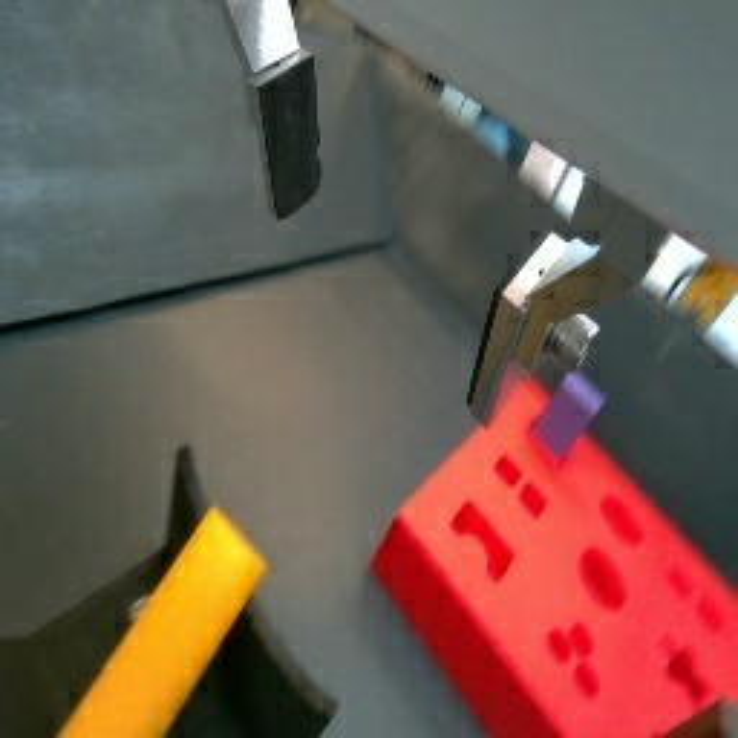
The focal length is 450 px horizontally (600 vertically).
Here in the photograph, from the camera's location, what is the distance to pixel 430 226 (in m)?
0.590

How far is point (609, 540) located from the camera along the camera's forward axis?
14.09 inches

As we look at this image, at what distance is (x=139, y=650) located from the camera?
187mm

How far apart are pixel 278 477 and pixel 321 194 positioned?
0.291 metres

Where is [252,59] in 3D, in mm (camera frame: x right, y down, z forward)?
(-33, -71, 136)

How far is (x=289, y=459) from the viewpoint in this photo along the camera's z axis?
13.64 inches

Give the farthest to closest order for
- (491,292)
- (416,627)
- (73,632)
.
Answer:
(491,292)
(416,627)
(73,632)

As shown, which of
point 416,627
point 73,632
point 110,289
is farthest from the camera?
point 110,289

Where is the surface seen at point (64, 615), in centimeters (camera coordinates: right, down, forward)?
(-15.0, 9.4, 22.6)

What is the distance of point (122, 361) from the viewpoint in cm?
33.8

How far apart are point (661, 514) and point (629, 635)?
212 millimetres

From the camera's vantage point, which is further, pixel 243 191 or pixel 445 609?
pixel 243 191

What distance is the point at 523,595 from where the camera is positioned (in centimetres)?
29.0

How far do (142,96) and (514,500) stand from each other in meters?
0.398

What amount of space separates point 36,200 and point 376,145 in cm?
40.7

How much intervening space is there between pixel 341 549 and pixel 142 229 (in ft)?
0.847

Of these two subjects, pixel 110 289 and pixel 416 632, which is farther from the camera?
pixel 110 289

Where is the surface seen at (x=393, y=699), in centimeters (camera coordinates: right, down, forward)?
(2.0, 15.1, 27.2)

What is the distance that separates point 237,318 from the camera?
41.6 centimetres

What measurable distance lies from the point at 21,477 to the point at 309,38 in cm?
45.6

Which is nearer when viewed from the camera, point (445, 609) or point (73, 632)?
point (73, 632)

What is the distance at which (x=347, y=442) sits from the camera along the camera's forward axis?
15.00 inches

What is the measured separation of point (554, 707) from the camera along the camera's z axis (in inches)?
9.93
